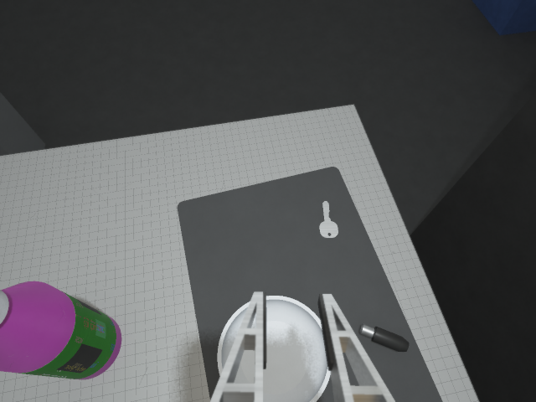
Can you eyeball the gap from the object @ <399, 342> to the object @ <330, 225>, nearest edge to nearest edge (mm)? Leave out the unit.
98
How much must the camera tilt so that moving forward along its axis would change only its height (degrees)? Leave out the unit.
29
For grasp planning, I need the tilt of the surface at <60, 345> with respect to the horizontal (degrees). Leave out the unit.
90
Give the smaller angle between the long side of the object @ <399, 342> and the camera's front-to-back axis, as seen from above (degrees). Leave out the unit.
69
